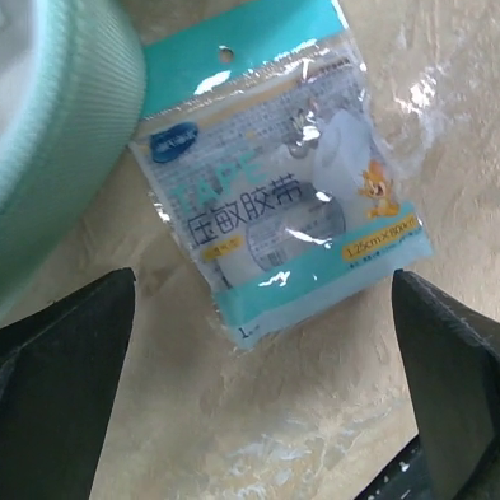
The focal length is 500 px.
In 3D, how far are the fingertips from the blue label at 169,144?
~5.1 cm.

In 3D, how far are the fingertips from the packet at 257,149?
~4.2 cm.

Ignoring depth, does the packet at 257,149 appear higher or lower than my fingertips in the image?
Higher.

